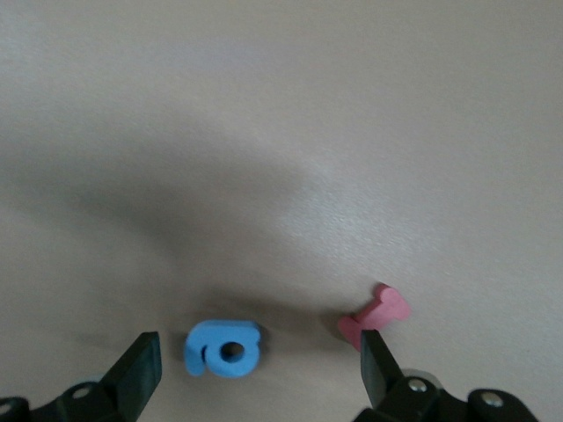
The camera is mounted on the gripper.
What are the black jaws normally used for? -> They are used to grasp and hold objects.
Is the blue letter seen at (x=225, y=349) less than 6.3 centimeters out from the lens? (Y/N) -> N
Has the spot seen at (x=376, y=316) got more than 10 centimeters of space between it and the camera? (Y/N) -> Y
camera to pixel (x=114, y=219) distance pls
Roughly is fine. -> about 15 centimeters
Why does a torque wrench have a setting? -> It lets you tighten a bolt to a chosen torque without overtightening it.
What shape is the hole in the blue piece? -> Roughly round
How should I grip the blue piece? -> Close the jaws gently on its outer edges, since it looks small and may be soft.
